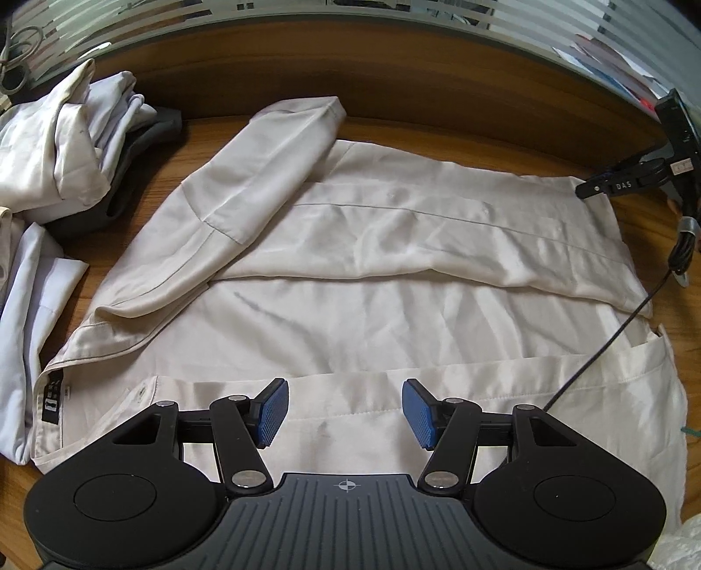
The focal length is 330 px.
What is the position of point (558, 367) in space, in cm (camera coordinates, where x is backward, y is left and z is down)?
(-20.8, -15.6, 5.2)

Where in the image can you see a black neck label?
[51,401]

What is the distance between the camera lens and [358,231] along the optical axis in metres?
0.235

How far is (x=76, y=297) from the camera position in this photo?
20.3cm

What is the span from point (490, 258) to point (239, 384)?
199mm

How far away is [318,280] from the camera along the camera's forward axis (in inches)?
8.64

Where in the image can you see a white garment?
[31,316]

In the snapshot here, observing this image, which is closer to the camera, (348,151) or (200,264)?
(200,264)

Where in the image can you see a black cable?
(594, 358)

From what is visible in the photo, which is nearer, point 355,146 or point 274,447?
point 274,447

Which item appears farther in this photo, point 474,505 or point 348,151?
point 348,151

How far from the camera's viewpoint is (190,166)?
264 mm

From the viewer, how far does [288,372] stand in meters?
0.194

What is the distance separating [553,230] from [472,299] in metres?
0.127

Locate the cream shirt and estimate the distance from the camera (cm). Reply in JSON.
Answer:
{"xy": [351, 316], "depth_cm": 21.2}

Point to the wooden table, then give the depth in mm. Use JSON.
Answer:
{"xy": [437, 136], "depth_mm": 302}

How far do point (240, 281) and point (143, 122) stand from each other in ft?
0.660

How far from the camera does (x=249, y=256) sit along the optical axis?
217mm

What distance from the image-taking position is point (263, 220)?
8.79 inches

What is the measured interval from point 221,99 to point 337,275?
9.29 inches

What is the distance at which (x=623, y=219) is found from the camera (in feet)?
0.965

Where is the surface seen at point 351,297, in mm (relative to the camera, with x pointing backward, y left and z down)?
(-217, 0, 0)
